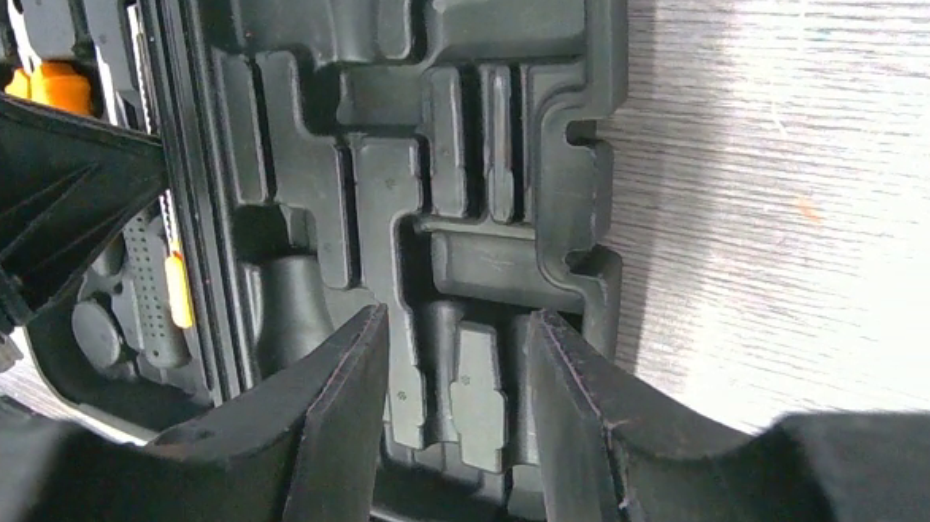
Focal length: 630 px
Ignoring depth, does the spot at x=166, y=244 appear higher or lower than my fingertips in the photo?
higher
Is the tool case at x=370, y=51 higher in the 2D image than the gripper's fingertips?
yes
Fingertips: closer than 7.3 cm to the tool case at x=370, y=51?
no
